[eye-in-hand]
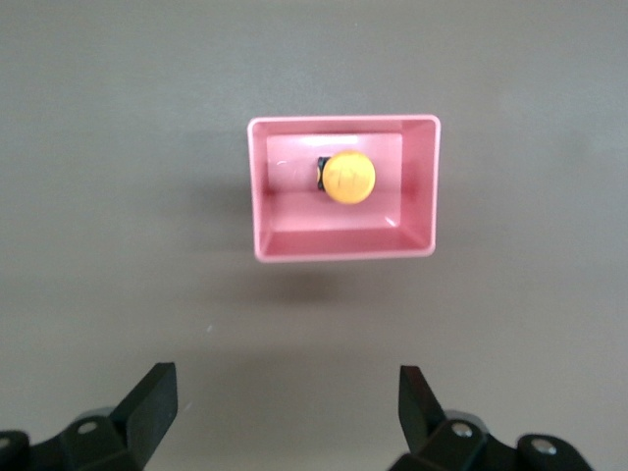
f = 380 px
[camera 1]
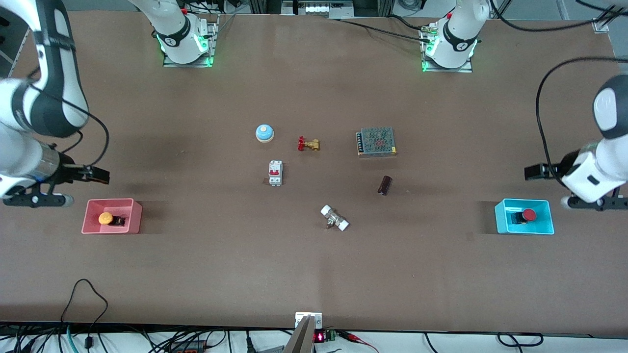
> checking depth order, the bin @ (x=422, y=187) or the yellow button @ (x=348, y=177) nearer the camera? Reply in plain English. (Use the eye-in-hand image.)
Between the bin @ (x=422, y=187) and the yellow button @ (x=348, y=177), the one more in the foreground is the yellow button.
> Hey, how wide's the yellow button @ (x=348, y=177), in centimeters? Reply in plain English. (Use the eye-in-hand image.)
The estimated width of the yellow button @ (x=348, y=177) is 3.9 centimeters.
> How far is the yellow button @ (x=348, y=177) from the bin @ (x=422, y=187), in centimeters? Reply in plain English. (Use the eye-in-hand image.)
The yellow button @ (x=348, y=177) and the bin @ (x=422, y=187) sit about 8.2 centimeters from each other.
